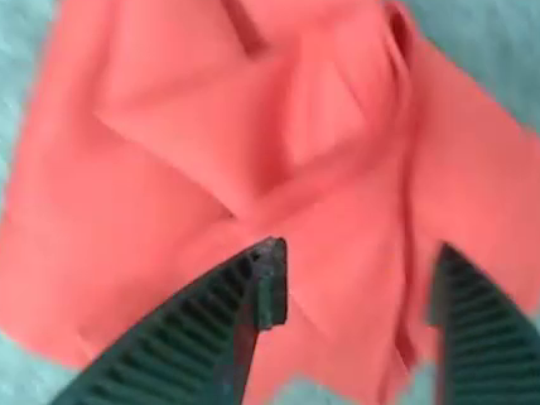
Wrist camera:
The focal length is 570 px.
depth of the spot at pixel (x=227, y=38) about 16.3 cm
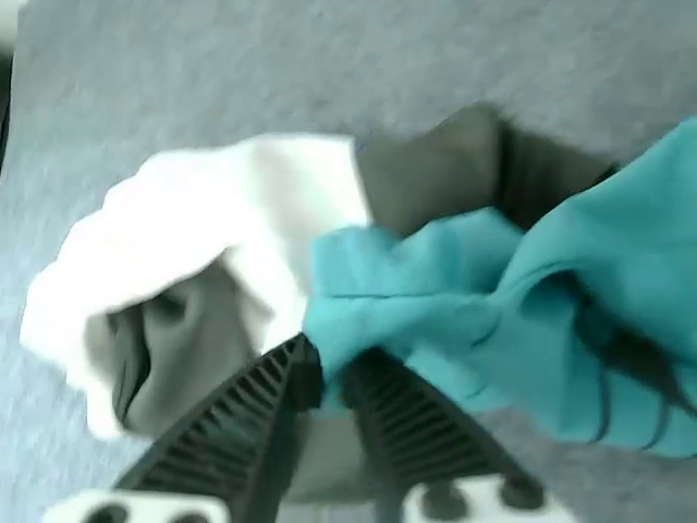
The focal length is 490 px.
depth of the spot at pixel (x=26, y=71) about 45.0 cm
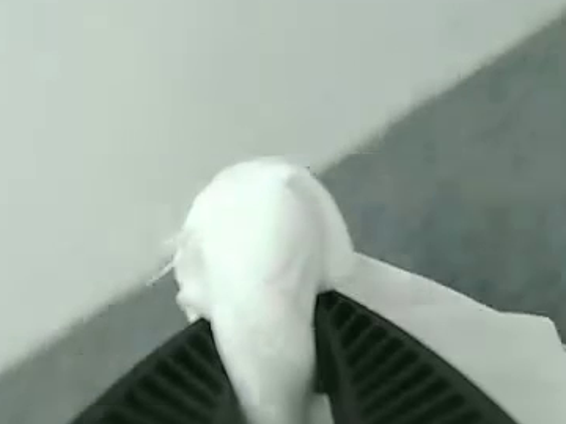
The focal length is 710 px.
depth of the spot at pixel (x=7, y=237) about 45.8 cm
